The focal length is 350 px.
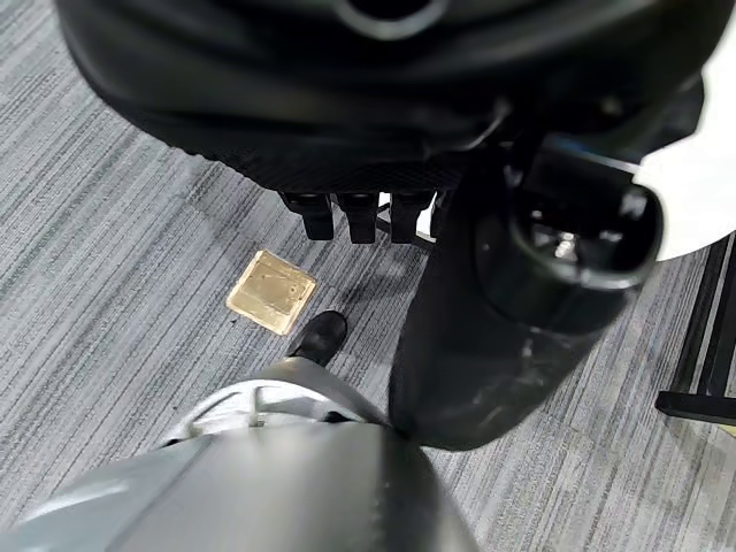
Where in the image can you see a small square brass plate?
[271, 292]

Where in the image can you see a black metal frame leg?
(702, 358)

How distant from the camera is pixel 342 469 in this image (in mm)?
96

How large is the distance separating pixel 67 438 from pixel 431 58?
2.395ft

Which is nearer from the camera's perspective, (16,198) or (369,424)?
(369,424)

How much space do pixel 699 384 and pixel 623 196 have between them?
901mm

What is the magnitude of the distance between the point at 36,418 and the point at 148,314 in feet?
0.704

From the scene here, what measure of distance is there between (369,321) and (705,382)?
65.9 cm

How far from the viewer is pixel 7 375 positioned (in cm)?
52.2

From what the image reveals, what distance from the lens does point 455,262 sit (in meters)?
0.061

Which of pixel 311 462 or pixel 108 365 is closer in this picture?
pixel 311 462

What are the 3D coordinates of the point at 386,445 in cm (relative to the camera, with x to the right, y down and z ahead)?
(0.0, 4.8, 10.9)

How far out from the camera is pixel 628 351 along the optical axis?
727 millimetres

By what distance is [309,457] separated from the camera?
0.102 m

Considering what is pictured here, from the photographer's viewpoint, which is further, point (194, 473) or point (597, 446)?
point (597, 446)

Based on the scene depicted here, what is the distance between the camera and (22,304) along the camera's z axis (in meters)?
0.541

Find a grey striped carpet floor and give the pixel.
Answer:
(104, 263)

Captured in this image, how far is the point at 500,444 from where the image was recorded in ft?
2.122

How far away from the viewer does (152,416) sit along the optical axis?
1.806ft

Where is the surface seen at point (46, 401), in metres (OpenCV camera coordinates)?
(-0.517, 0.170, 0.527)
